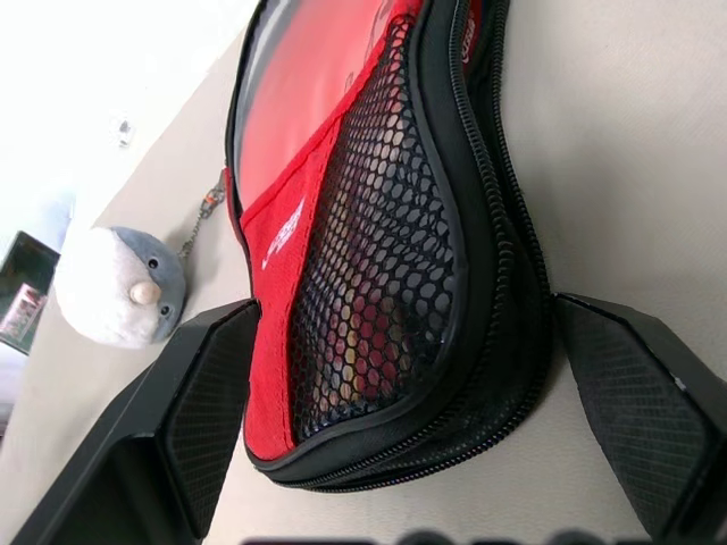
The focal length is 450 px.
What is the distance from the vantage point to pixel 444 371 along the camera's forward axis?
0.269 ft

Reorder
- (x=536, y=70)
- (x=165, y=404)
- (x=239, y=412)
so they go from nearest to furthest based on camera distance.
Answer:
(x=165, y=404), (x=239, y=412), (x=536, y=70)

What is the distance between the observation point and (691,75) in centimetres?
10.4

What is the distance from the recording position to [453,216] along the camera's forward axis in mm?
90

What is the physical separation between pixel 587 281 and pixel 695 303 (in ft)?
0.07

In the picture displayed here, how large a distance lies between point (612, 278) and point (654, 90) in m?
0.05

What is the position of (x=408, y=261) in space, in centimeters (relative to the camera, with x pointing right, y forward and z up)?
(1.1, 9.6, 0.2)

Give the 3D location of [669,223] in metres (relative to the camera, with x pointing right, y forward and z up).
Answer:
(0.069, 0.097, 0.011)

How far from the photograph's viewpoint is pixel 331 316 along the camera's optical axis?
4.66 inches

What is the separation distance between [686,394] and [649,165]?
62 mm

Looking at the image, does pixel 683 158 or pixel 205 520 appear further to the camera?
pixel 683 158

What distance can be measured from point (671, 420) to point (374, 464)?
5.4cm

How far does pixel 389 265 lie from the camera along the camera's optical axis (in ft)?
0.33

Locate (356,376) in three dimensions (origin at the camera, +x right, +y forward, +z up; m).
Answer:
(0.000, 0.104, -0.024)

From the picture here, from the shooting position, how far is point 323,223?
0.13 metres

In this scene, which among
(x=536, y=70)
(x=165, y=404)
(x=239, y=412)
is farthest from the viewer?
(x=536, y=70)

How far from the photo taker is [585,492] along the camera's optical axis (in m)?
0.09

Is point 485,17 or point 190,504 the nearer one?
point 190,504

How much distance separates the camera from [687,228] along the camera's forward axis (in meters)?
0.10

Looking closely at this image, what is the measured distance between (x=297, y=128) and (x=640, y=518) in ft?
0.56

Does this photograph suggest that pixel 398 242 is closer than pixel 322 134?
Yes

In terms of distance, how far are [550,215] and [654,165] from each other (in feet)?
0.08

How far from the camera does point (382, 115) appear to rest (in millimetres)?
114
